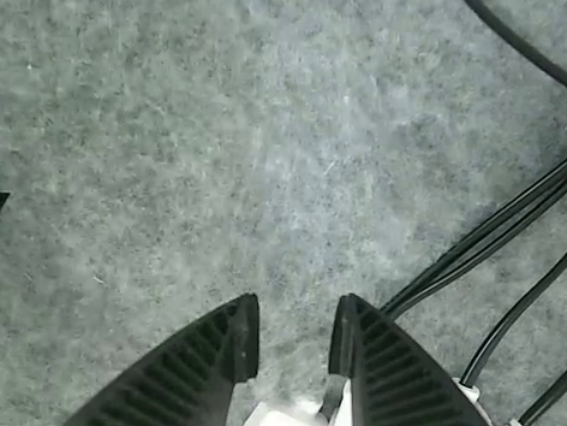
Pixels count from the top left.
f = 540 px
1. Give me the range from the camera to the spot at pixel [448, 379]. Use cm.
Its depth is about 9.9 cm.
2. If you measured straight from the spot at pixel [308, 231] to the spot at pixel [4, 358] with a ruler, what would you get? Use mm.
It's about 123 mm.
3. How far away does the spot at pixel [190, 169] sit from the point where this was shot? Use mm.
Roughly 186 mm.
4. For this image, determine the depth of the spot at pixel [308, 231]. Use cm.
19.1 cm.
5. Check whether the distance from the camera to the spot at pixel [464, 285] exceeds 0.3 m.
No.
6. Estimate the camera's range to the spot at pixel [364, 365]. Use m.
0.103 m, roughly.
